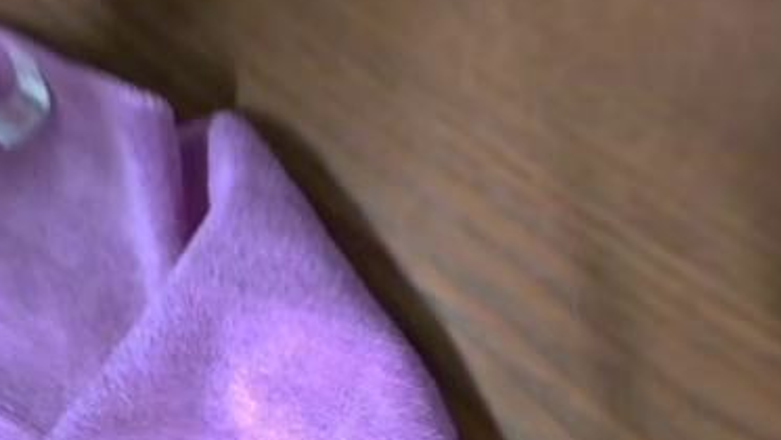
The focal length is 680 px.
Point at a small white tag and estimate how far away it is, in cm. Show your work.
Location: (9, 120)
Opposite edges: (0, 140), (37, 67)
Span in the image = sqrt((37 - 0)**2 + (140 - 67)**2) = 82 px
Physical span ~ 3.3 cm
Distance from the camera = focal length * physical span / span in the image = 680 * 3.3 / 82 = 27.4 cm
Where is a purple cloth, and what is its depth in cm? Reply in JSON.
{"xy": [107, 432], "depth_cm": 24.3}
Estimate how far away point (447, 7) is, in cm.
23.6
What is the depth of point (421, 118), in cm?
23.7
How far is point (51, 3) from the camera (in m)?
0.263
